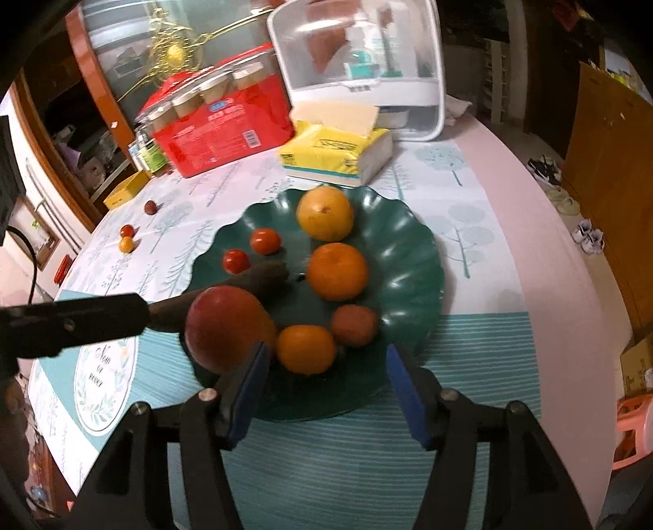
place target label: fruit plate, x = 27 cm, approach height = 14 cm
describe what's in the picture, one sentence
A gripper reaches toward a green scalloped plate of fruit on a round table, with a tissue pack, a red pack of jars and a clear-fronted case behind it.
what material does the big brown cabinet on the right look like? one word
Wood
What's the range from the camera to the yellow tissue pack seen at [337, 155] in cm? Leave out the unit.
27.4
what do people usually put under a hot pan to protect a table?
A trivet or heat mat
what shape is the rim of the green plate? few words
Round with scalloped edges
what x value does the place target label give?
27 cm
